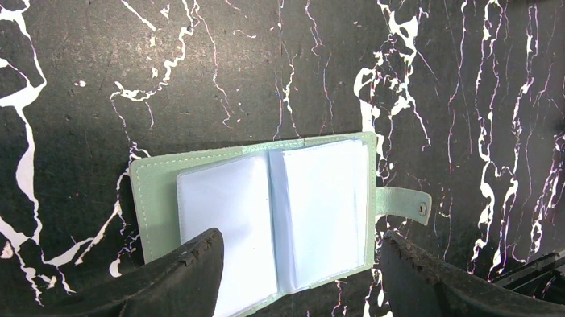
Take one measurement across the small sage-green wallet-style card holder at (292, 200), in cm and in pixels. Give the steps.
Physical size ≈ 18.5 cm
Edge pixels: (143, 248), (430, 207)
Size in pixels = sqrt((430 - 143)^2 + (248 - 207)^2) = 290 px
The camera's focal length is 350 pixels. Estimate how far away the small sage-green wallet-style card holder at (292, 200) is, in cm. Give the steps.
Depth = focal length * physical size / size in pixels = 350 * 18.5 / 290 = 22.3 cm
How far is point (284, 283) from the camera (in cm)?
22.6
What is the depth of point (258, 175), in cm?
20.2
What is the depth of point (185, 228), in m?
0.185
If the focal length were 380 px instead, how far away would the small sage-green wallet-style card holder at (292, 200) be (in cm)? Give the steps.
Depth = focal length * physical size / size in pixels = 380 * 18.5 / 290 = 24.2 cm
